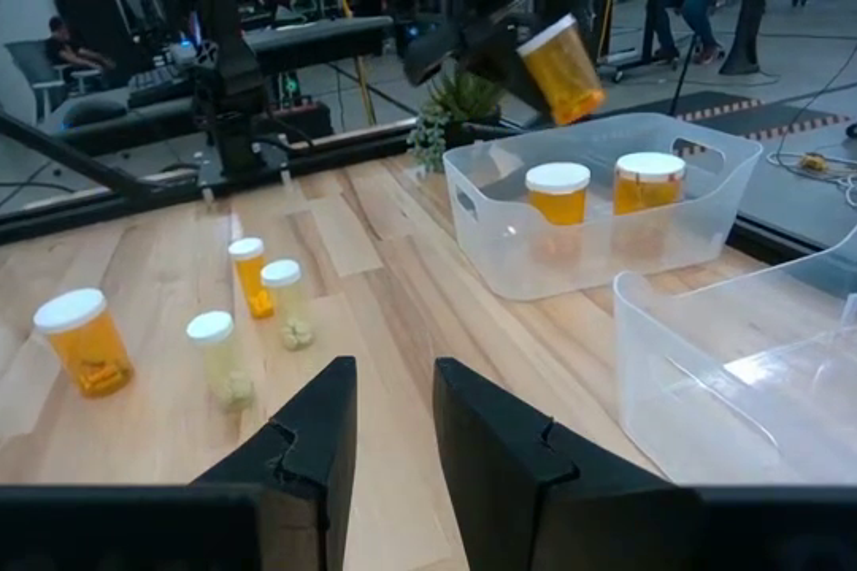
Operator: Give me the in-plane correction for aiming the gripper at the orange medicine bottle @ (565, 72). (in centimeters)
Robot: The in-plane displacement between the gripper axis and the orange medicine bottle @ (565, 72) amounts to 14.3 cm to the right and 7.2 cm up.
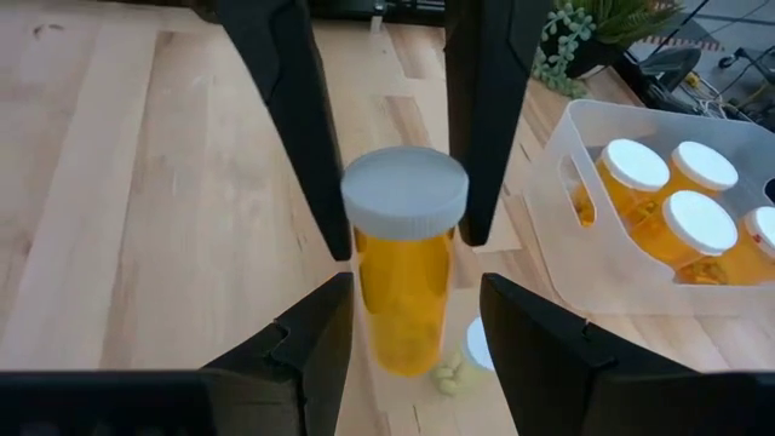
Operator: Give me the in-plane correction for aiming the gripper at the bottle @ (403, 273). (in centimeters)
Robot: The in-plane displacement between the gripper axis and the bottle @ (403, 273) amounts to 0.7 cm to the left and 1.7 cm up.
